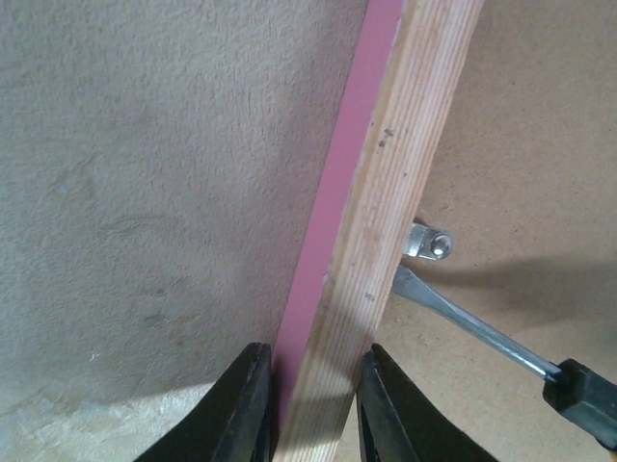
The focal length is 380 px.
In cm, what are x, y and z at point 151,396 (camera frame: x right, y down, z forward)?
(-3.9, 4.1, 9.3)

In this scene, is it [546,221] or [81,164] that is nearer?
[81,164]

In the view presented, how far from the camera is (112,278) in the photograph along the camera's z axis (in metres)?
0.083

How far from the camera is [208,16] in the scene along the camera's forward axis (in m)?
0.074

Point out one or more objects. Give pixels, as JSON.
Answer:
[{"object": "blade", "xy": [463, 325]}]

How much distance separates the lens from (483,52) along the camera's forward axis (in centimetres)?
9.0

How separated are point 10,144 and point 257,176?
0.048 metres

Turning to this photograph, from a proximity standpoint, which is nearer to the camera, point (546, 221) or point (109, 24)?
point (109, 24)

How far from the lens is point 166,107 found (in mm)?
76

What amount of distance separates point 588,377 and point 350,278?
56mm

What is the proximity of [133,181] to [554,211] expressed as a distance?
113mm

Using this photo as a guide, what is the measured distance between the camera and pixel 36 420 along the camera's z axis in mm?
87

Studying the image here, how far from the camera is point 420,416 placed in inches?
2.28

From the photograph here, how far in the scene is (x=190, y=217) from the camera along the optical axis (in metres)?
0.084

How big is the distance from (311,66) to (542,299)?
0.099m

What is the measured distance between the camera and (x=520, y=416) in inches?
5.35

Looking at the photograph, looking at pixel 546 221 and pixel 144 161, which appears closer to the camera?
pixel 144 161

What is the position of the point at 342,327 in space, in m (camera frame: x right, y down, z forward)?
(0.007, 0.019, 0.076)
